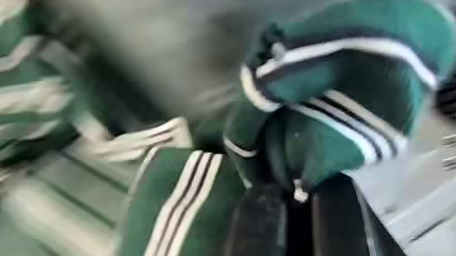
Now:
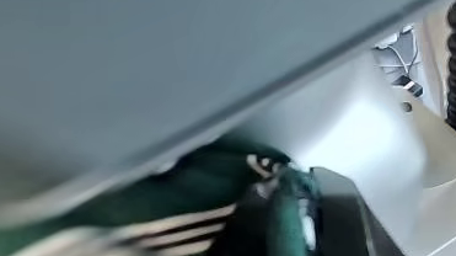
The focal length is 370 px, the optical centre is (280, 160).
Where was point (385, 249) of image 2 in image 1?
on the gripper
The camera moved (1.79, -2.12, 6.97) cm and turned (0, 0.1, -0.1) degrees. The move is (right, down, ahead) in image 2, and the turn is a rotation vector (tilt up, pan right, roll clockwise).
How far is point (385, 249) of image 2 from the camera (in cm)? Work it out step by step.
Match in image 1: it moves with the camera, so can't triangulate
Depth by eye ≈ 6.7 cm
